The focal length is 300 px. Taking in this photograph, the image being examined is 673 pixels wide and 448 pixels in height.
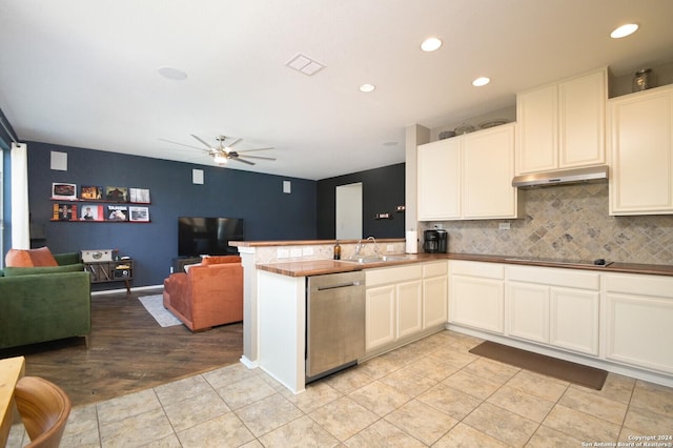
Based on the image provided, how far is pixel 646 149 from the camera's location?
2.58 metres

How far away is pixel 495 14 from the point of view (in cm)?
205

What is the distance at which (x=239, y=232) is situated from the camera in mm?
7289

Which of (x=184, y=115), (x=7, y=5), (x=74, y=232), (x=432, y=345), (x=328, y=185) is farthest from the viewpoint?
(x=328, y=185)

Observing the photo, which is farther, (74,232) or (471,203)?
(74,232)

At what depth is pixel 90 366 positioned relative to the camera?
2762 mm

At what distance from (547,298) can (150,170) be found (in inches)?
273

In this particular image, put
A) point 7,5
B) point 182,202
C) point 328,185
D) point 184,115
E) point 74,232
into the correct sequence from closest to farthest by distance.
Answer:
point 7,5, point 184,115, point 74,232, point 182,202, point 328,185

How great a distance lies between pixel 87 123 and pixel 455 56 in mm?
4741

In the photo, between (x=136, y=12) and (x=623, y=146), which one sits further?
(x=623, y=146)

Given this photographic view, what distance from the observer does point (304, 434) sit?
1.83m

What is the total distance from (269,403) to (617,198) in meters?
3.39

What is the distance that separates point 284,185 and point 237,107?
478cm

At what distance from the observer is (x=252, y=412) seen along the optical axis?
6.74 ft

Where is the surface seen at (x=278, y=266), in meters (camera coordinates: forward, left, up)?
(2.56, 0.49, -0.36)

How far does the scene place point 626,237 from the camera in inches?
114

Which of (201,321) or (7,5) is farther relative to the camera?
(201,321)

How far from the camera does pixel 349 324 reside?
2590mm

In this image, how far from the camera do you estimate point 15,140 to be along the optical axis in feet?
15.5

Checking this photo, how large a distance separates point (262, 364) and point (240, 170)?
18.7 ft

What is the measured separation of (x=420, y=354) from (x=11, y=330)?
400 centimetres

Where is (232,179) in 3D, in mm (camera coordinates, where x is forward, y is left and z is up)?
(7402, 2516, 1086)

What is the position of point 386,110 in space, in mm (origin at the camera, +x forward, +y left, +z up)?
(3768, -618, 1398)
